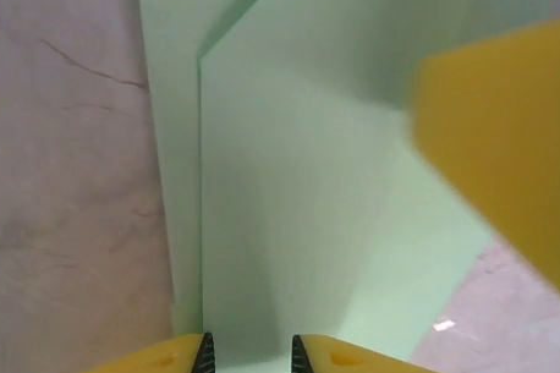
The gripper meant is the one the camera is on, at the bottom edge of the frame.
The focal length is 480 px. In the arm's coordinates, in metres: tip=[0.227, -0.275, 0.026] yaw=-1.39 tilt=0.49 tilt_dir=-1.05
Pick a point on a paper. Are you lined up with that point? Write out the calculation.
Paper: pixel (327, 231)
Spot straight below the gripper: (232, 334)
Gap right in the image ≈ 0.022 m
Gap up in the image ≈ 0.019 m
Image right, in the arm's axes = (cos(yaw), sin(yaw)) = (cos(-1.39), sin(-1.39)) = (0.180, -0.984)
Image up, in the arm's axes = (-sin(yaw), cos(yaw)) = (0.984, 0.180)
Move = gap right × image right + gap up × image up = 0.022 × (0.180, -0.984) + 0.019 × (0.984, 0.180) = (0.023, -0.018) m
New position = tip + move = (0.227, -0.275) + (0.023, -0.018) = (0.250, -0.293) m
Distance to move = √(0.023² + (-0.018)²) = 0.029 m
Lined up (within 0.02 m)? 0.029 ≥ 0.02, so no
